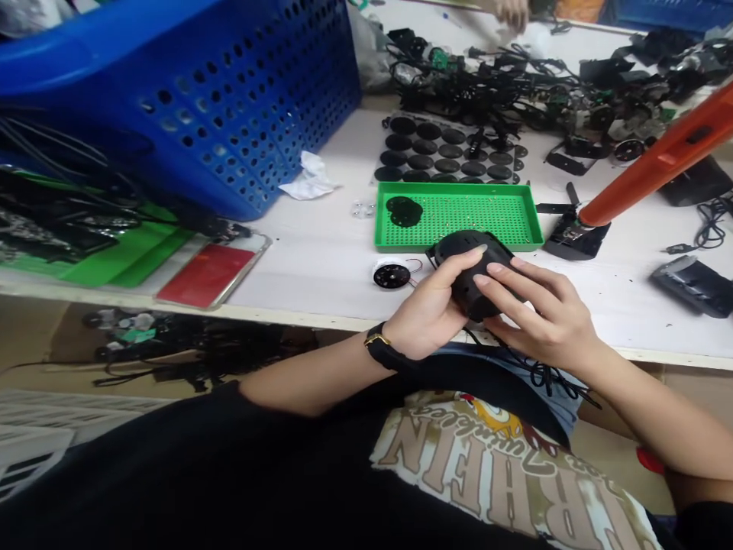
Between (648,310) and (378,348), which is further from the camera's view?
(648,310)

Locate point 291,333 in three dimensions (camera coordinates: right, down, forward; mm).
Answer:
(-212, 241, 892)

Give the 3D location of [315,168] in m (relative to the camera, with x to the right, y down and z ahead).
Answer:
(-0.070, -0.216, 0.432)

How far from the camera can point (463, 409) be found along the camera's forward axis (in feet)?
0.68

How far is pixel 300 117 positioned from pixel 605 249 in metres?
0.53

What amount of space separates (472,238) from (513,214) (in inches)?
7.83

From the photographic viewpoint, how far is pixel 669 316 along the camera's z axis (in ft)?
0.77

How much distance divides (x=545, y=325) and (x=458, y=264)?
9.7 cm

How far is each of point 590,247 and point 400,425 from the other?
363 mm

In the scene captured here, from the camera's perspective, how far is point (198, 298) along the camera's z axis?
0.47 m

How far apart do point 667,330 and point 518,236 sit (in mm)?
286

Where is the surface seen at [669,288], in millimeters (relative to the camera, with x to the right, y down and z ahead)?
(429, 26, 233)

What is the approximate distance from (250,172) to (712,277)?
675 mm

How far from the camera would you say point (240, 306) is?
0.40 meters

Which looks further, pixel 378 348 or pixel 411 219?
pixel 411 219

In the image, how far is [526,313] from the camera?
154 millimetres

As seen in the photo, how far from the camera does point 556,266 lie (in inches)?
12.25

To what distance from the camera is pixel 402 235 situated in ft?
1.26

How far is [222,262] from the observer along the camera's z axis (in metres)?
0.49

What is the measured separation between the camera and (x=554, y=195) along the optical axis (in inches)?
14.25
